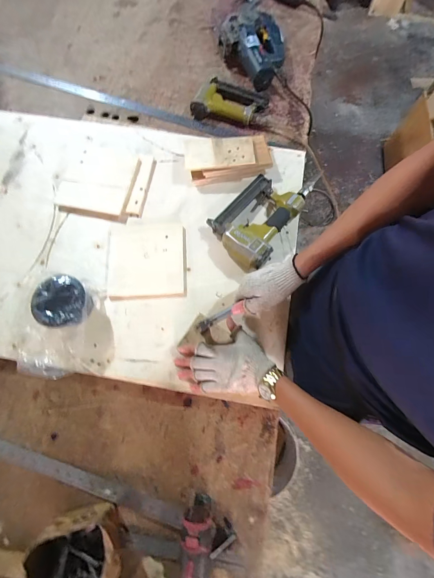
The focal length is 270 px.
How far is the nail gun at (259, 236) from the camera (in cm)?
64.0
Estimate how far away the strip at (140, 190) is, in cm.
69.0
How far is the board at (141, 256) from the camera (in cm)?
63.5
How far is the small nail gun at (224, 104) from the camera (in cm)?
77.5
